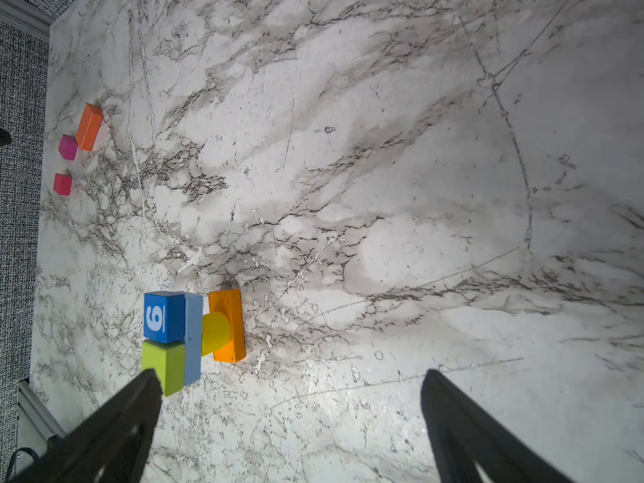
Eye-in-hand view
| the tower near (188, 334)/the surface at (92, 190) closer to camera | the tower near (188, 334) |
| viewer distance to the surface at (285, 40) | 222 mm |
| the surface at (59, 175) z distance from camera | 407 mm |
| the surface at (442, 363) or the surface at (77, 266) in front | the surface at (442, 363) |
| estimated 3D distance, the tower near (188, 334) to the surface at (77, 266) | 376 mm |
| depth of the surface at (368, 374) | 191 mm |
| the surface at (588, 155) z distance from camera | 144 mm |
